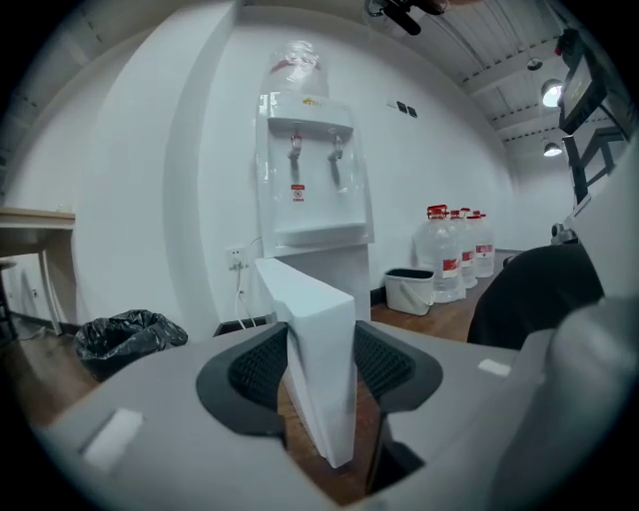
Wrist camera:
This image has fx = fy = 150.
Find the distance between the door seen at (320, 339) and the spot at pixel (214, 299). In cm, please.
68.1 centimeters
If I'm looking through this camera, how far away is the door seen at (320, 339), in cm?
8.3 centimeters
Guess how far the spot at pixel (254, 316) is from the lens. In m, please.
0.622 meters
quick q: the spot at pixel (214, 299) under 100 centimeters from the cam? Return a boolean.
true
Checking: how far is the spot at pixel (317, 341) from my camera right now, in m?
0.082 meters
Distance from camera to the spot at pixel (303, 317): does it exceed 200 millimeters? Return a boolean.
false
